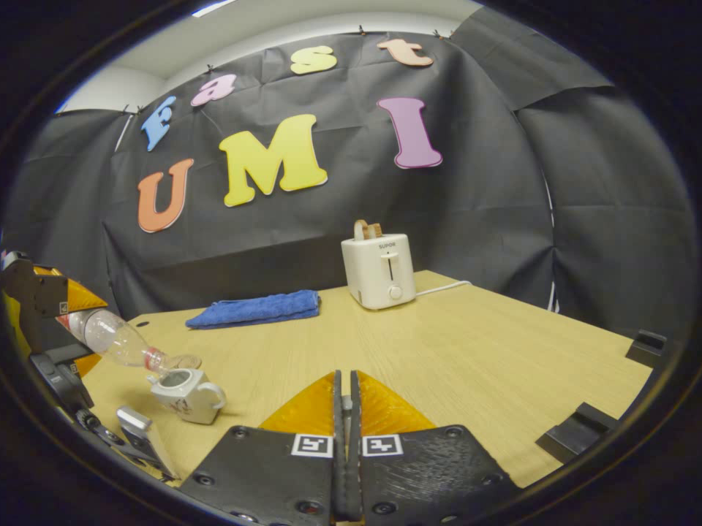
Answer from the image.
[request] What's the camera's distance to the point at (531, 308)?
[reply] Maybe 37.8 centimetres.
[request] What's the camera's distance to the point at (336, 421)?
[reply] Maybe 8.0 centimetres.
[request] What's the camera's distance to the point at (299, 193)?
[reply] Maybe 75.8 centimetres.
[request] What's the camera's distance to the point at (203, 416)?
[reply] Maybe 16.3 centimetres.
